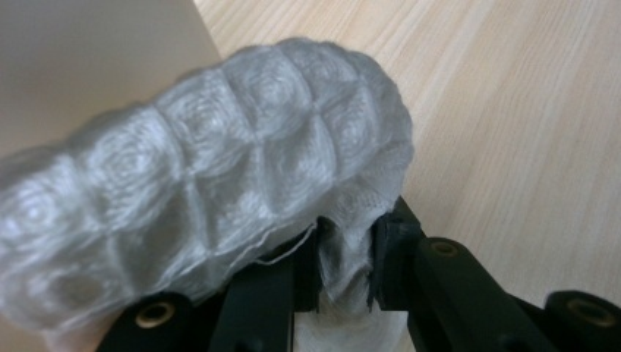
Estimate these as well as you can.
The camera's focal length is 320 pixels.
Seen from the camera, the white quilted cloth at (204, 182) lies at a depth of 6.0 cm.
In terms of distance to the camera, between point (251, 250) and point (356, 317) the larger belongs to point (356, 317).
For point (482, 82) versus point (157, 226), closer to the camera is point (157, 226).
